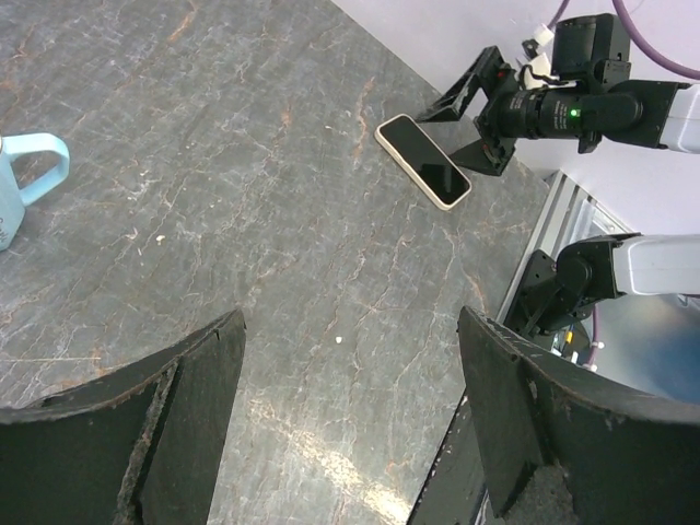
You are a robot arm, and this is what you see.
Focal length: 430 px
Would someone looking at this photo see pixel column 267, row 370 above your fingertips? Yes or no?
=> no
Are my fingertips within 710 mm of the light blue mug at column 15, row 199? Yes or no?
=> yes
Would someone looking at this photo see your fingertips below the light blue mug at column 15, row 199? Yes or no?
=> yes
